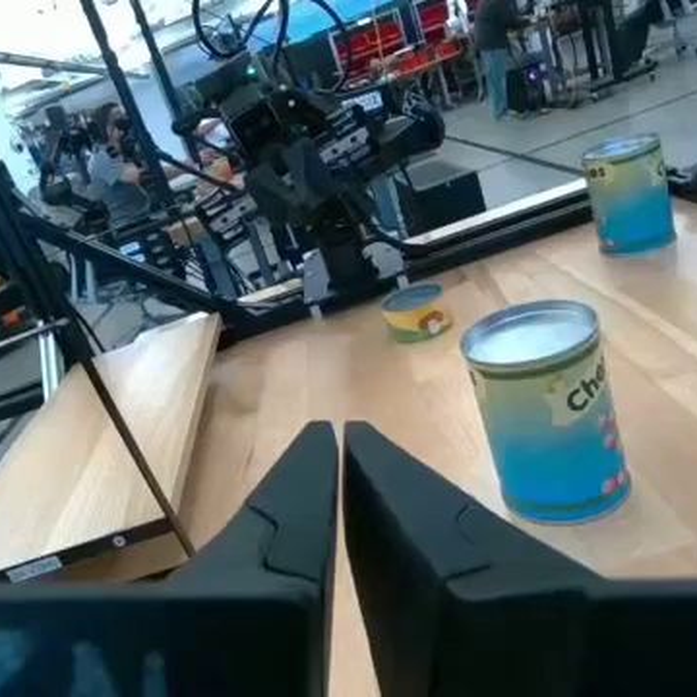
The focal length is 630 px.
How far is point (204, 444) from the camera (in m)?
0.55
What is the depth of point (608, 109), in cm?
487.2
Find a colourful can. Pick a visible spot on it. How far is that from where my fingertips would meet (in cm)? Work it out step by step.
Where the fingertips would meet: at (348, 449), depth ≈ 10.9 cm
Colourful can: at (415, 318), depth ≈ 58.0 cm
Ahead = object depth - fingertip depth = 58.0 - 10.9 = 47.1 cm
Right of the fingertips ≈ 10.7 cm
Down from the fingertips ≈ -4.1 cm
Straight-line distance = sqrt(ahead^2 + right^2 + down^2) = sqrt(47.1^2 + 10.7^2 + (-4.1)^2) = 48.5 cm
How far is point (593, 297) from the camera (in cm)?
54.0
